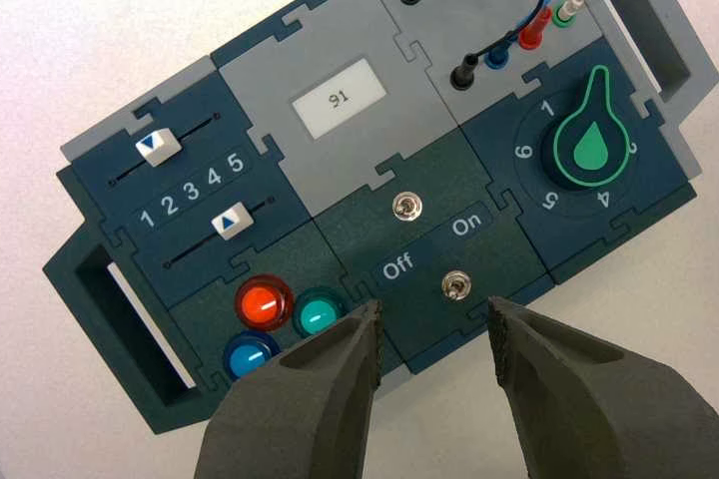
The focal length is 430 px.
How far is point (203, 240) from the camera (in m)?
0.249
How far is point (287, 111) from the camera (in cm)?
24.8
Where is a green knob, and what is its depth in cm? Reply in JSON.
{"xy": [589, 139], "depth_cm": 23.2}
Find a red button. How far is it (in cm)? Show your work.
Location: (262, 301)
Opposite edges: (235, 303), (294, 303)
Span in pixels = 294 - 235 = 59 px
Physical span ≈ 3.3 cm
Depth = focal length * physical span / span in pixels = 430 * 3.3 / 59 = 24.1 cm
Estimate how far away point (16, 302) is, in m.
0.330
